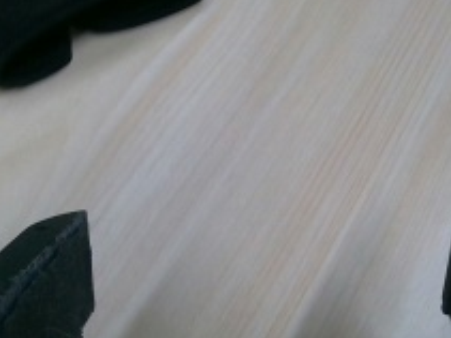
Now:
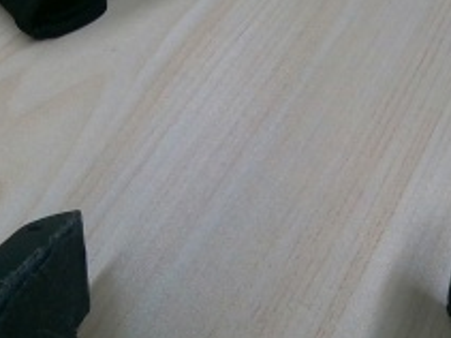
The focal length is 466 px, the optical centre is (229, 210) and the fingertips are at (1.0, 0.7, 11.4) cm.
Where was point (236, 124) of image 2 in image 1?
[193, 170]
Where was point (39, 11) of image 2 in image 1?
[9, 64]
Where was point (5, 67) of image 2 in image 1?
out of view
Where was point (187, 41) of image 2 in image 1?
[145, 95]
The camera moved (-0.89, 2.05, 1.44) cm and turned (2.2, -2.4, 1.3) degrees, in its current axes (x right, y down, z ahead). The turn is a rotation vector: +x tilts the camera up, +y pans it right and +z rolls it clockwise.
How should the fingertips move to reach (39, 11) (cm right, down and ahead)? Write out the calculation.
In image 1: (9, 64)
Lens distortion: small
Corrected for the turn = (9, 64) rotated by (-2.2, 2.4, -1.3) degrees = (32, 91)
Disparity in y = 91 - 11 = 80 px
Pixels from centre = 91 - 210 = -119 px
Depth = (focal length * move down - pixels from centre * move ahead) / disparity = (466 * 2.05 - (-119) * 1.44) / 80 = (955.3 - (-171.36)) / 80 = 1126.66 / 80 = 14.1 cm
Right of the camera = (x - centre x) * depth / focal length = (39 - 229) * 14.1 / 466 = -5.7 cm
Down from the camera = (y - centre y) * depth / focal length = (11 - 210) * 14.1 / 466 = -6.0 cm
Offset = (right, down, depth) - fingertips = (-5.7, -6.0, 14.1) - (1.0, 0.7, 11.4) = (-6.7, -6.7, 2.7) cm
Between the fingers? no
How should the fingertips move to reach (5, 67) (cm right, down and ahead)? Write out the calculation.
In image 1: out of view, so can't triangulate
Depth ~ 13.8 cm
Right of the camera = (x - centre x) * depth / focal length = (5 - 229) * 13.8 / 466 = -6.6 cm
Down from the camera = (y - centre y) * depth / focal length = (67 - 210) * 13.8 / 466 = -4.2 cm
Offset = (right, down, depth) - fingertips = (-6.6, -4.2, 13.8) - (1.0, 0.7, 11.4) = (-7.6, -4.9, 2.4) cm
Between the fingers? no
